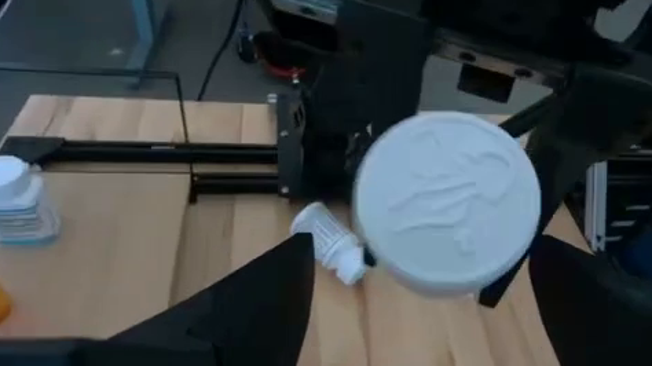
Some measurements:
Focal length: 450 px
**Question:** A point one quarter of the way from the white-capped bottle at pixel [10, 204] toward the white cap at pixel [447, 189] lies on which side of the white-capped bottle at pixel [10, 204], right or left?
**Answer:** right

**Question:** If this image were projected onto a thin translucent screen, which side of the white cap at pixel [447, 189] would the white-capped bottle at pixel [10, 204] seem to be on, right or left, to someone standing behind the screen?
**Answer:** right

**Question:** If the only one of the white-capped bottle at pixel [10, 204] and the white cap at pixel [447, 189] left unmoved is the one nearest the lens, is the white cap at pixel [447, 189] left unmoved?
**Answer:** yes

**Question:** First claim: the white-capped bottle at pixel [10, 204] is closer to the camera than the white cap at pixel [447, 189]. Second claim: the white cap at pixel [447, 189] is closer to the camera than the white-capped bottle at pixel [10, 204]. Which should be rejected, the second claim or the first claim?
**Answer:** the first claim

